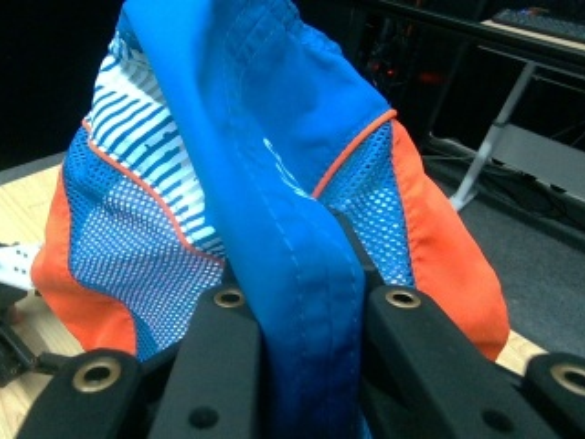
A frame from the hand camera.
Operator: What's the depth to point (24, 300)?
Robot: About 44.2 centimeters.
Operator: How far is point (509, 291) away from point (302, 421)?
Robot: About 159.0 centimeters.
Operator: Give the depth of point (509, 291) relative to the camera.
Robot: About 146.1 centimeters.
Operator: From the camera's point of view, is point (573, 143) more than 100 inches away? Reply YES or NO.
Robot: NO.
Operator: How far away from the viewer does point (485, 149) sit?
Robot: About 165.7 centimeters.
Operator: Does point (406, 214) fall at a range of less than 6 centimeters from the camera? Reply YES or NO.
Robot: NO.
